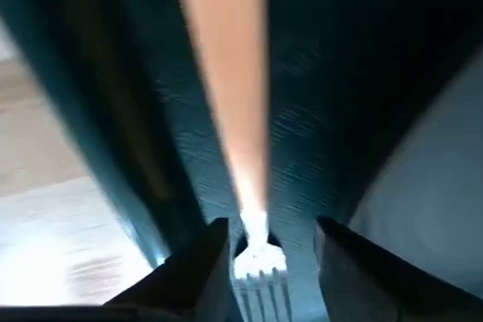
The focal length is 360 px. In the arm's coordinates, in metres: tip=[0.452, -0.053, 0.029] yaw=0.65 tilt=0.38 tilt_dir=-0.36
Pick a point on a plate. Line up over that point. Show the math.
Plate: pixel (475, 170)
Spot straight below the gripper: (255, 173)
Gap right in the image ≈ 0.094 m
Gap up in the image ≈ -0.009 m
Image right, in the arm's axes = (cos(yaw), sin(yaw)) = (cos(0.65), sin(0.65)) = (0.796, 0.605)
Image up, in the arm's axes = (-sin(yaw), cos(yaw)) = (-0.605, 0.796)
Move = gap right × image right + gap up × image up = 0.094 × (0.796, 0.605) + (-0.009) × (-0.605, 0.796) = (0.080, 0.050) m
Target = tip + move = (0.452, -0.053) + (0.080, 0.050) = (0.532, -0.003) m
Length of the move = √(0.080² + 0.050²) = 0.094 m
Lined up before the move (within 0.02 m)? 0.094 ≥ 0.02, so no
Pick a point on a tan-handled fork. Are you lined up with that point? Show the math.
Tan-handled fork: pixel (233, 115)
Spot straight below the gripper: (255, 173)
Gap right in the image ≈ -0.008 m
Gap up in the image ≈ 0.025 m
Image right, in the arm's axes = (cos(yaw), sin(yaw)) = (cos(0.65), sin(0.65)) = (0.796, 0.605)
Image up, in the arm's axes = (-sin(yaw), cos(yaw)) = (-0.605, 0.796)
Move = gap right × image right + gap up × image up = -0.008 × (0.796, 0.605) + 0.025 × (-0.605, 0.796) = (-0.021, 0.015) m
Target = tip + move = (0.452, -0.053) + (-0.021, 0.015) = (0.431, -0.038) m
Length of the move = √((-0.021)² + 0.015²) = 0.026 m
Lined up (within 0.02 m)? 0.026 ≥ 0.02, so no
